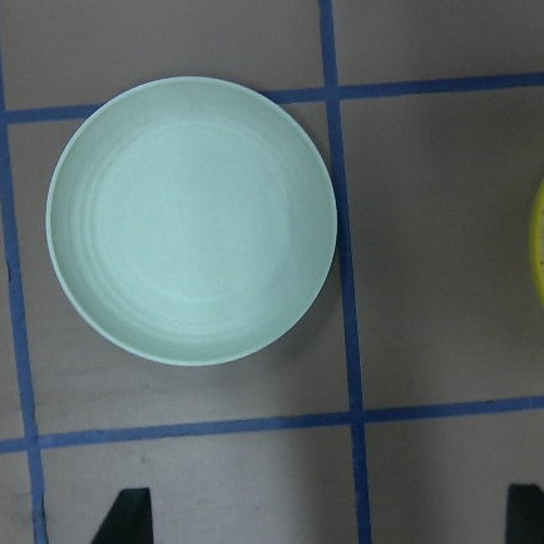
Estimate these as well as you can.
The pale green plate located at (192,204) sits 42.1 centimetres from the camera.
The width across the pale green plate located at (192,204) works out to 19.8 centimetres.
